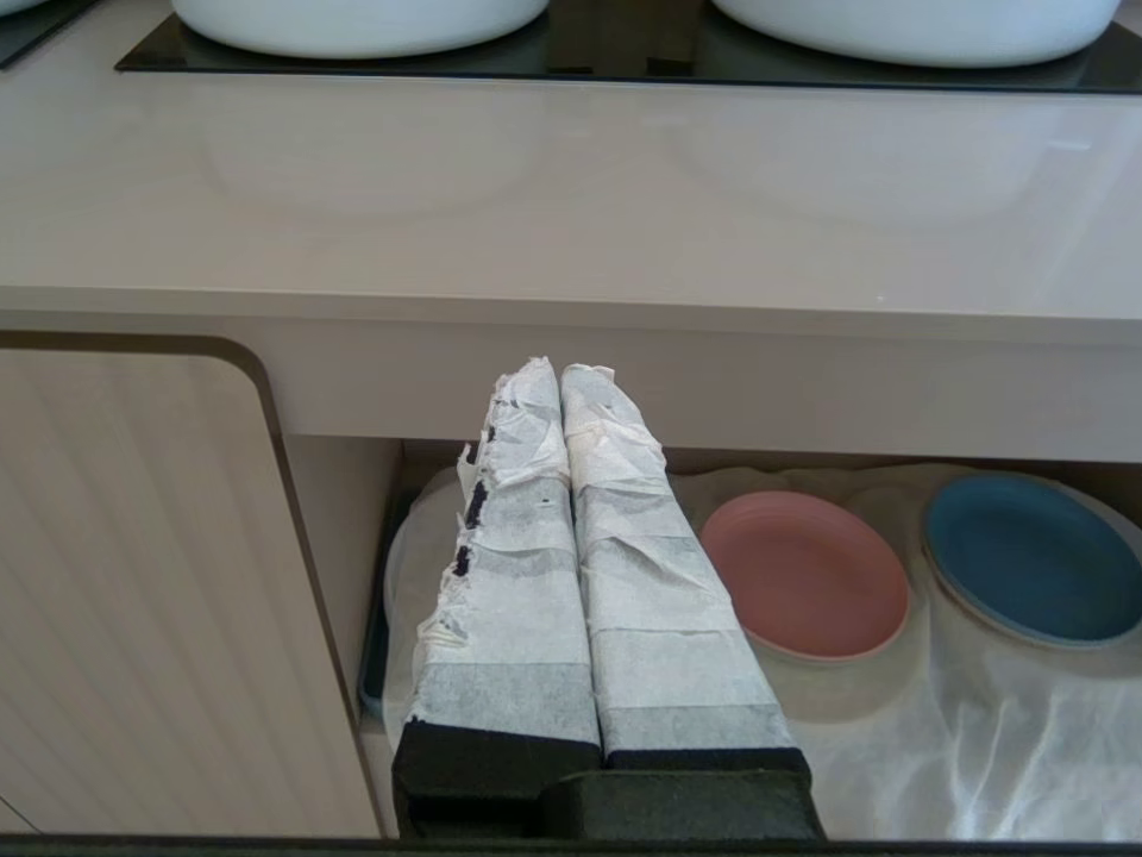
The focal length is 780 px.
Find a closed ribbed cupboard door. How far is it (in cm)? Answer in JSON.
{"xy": [6, 571], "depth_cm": 52.2}
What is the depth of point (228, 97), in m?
0.524
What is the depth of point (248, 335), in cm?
38.8
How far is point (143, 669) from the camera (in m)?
0.602
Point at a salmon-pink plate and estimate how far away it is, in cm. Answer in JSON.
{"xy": [805, 575], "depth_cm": 74.7}
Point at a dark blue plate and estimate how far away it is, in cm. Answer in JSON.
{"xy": [1034, 560], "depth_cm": 74.5}
